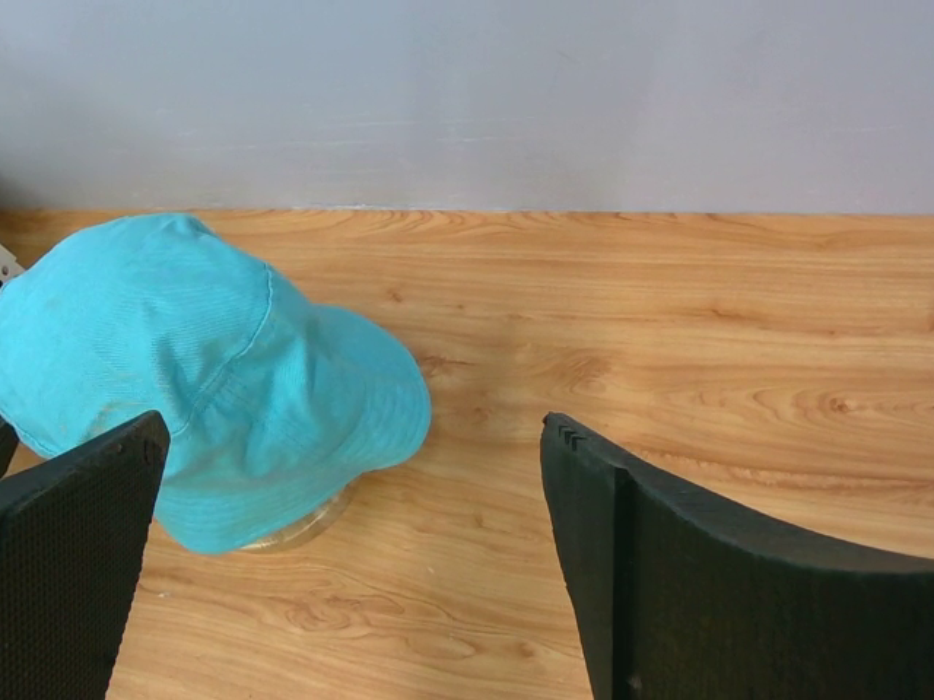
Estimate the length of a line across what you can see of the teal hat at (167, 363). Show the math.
True size ≈ 20.1 cm
Endpoints: (25, 273), (351, 480)
Apparent size = sqrt((351 - 25)^2 + (480 - 273)^2) = 386 px
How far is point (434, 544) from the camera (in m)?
0.43
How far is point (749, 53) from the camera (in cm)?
35.9
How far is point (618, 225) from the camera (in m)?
0.50
